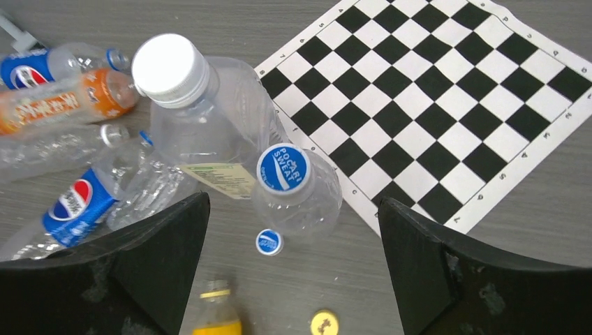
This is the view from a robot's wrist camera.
Range to the squarish bottle at (210, 133)?
Maybe 7.8 in.
Range to the upright slim bottle at (315, 204)?
Maybe 7.6 in.
Range to the white cap at (169, 70)?
Maybe 6.5 in.
Range to the blue-and-white cap at (283, 168)?
Maybe 6.2 in.
Range to the surface at (169, 171)?
Maybe 13.6 in.
Range to the surface at (151, 176)?
Maybe 13.6 in.
Which is the more faraway one, the surface at (527, 195) or the surface at (254, 114)?
The surface at (527, 195).
Does the surface at (428, 139) fall at a range of less than 7 in from the camera? (yes/no)
No.
